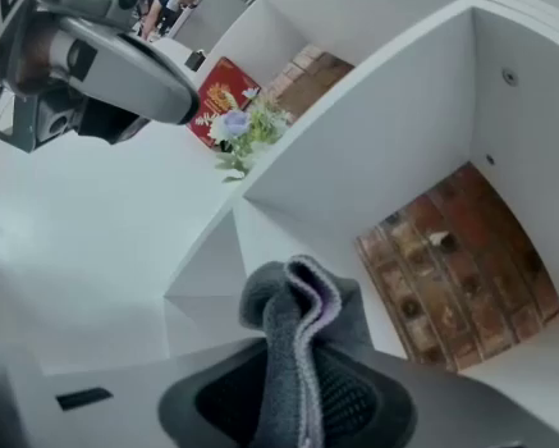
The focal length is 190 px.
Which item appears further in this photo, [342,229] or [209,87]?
[209,87]

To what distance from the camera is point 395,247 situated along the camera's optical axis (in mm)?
336

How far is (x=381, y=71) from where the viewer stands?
96 mm

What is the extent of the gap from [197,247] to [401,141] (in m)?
0.235

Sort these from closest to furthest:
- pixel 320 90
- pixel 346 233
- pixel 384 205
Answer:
1. pixel 384 205
2. pixel 346 233
3. pixel 320 90

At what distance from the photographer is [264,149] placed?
282mm

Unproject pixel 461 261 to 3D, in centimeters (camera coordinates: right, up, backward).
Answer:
(31.0, -6.0, -24.7)

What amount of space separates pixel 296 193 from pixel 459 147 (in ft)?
0.710

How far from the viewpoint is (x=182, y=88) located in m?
0.095

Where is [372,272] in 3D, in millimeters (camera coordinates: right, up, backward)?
(190, -97, -359)

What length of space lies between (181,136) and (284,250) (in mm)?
682

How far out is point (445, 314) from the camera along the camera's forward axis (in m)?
0.247

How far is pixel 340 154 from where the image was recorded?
152mm

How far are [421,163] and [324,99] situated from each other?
0.151 metres

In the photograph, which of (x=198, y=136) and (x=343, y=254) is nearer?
(x=343, y=254)

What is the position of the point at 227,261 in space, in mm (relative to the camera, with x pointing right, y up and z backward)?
(-71, -50, -254)

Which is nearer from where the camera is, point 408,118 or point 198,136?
point 408,118

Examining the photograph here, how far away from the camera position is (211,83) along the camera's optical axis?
578 mm

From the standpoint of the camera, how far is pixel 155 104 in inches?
3.47

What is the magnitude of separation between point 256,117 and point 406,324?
1.498ft

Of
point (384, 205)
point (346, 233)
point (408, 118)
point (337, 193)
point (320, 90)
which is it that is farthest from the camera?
point (320, 90)

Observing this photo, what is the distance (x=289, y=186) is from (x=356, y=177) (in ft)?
0.229

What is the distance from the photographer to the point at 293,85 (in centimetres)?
67.9
